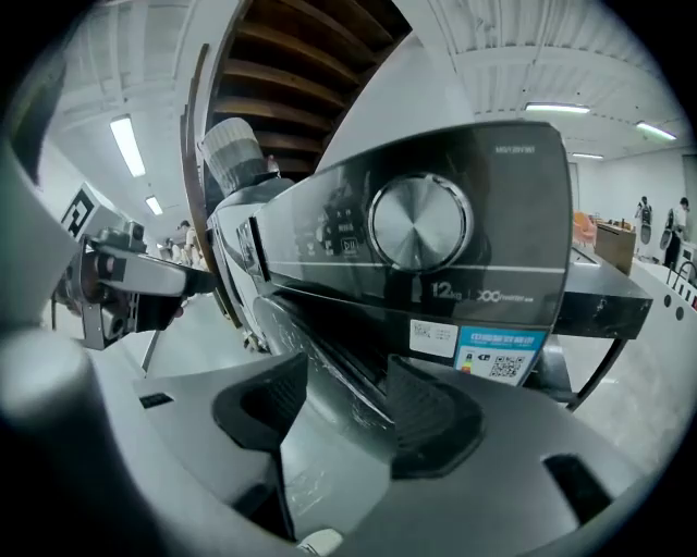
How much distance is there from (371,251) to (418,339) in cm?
9.1

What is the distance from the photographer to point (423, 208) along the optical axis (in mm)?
89

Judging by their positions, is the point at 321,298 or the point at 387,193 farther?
the point at 321,298

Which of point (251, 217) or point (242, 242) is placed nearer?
point (251, 217)

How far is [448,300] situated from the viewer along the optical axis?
4.41 inches

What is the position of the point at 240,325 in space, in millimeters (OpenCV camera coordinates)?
(-1173, 549, 1578)

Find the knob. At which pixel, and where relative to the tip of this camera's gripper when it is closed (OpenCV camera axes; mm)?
[418, 222], offset (51, -86, -13)

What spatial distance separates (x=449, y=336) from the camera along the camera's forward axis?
0.119 meters

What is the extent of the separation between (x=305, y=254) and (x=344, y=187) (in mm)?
97

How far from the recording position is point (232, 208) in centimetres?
65.1

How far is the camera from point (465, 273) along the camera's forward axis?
3.89 inches

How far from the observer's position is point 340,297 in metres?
0.186

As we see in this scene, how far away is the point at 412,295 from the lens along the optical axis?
0.426 feet

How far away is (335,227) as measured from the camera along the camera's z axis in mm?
156

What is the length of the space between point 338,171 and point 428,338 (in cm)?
17.0

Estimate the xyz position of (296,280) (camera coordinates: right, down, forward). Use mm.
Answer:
(-75, 6, 237)

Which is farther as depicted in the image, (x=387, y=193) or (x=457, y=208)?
(x=387, y=193)

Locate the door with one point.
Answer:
(328, 354)

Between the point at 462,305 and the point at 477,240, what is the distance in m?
0.048
